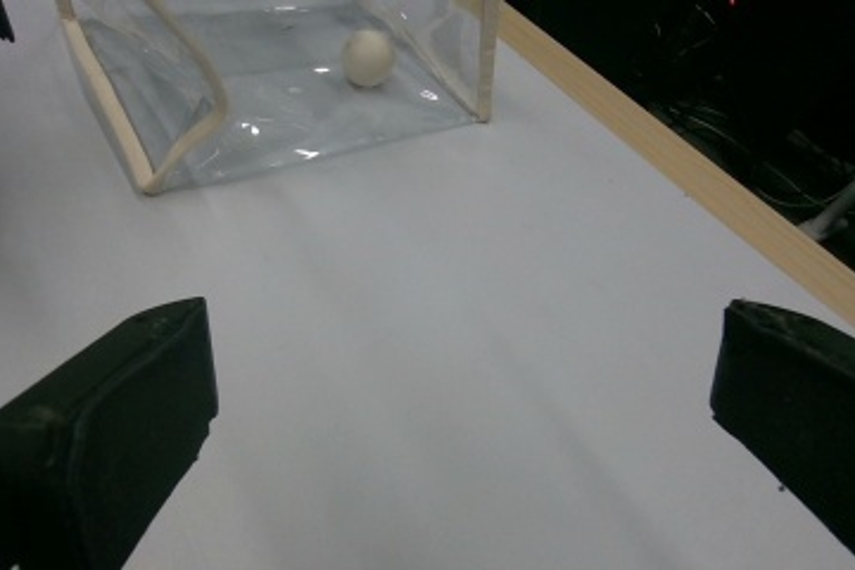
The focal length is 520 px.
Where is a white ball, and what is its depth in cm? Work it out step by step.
Pixel: (369, 53)
Edges: (343, 58), (393, 58)
Apparent size = 393 - 343 = 50 px
Real size ≈ 3.7 cm
Distance = focal length · real size / apparent size = 520 · 3.7 / 50 = 38.5 cm
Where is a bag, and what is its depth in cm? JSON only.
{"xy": [226, 100], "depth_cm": 26.9}
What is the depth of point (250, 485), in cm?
20.6
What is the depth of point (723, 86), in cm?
172.9
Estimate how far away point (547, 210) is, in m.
0.34
